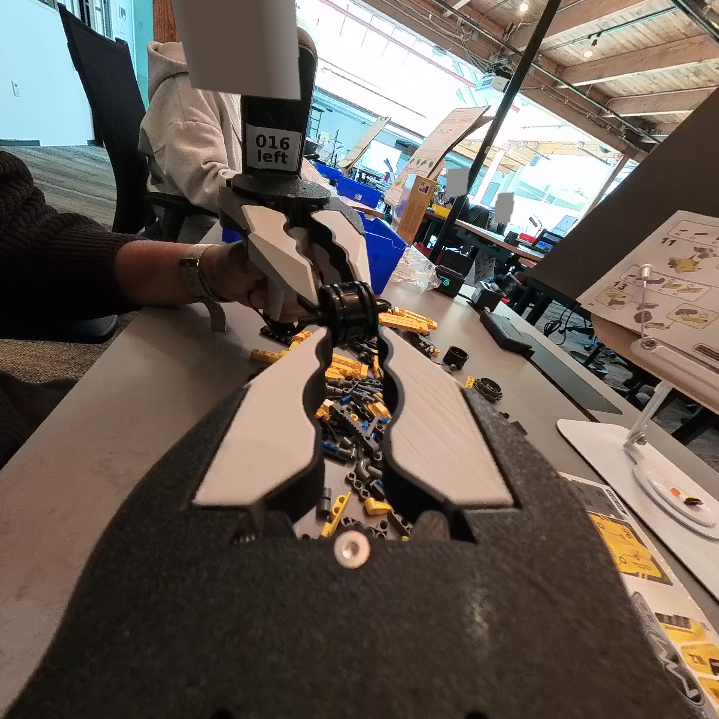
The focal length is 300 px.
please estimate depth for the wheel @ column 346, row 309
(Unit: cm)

It's 13.7 cm away.

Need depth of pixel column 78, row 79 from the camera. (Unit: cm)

The camera is 338.7 cm from pixel column 78, row 79.

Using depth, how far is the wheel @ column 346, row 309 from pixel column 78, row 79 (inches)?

approx 216.6 in

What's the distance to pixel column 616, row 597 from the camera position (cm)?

I'd say 5.0 cm.

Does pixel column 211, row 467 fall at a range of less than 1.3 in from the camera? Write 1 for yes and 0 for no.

0

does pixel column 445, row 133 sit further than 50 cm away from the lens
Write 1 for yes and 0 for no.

1

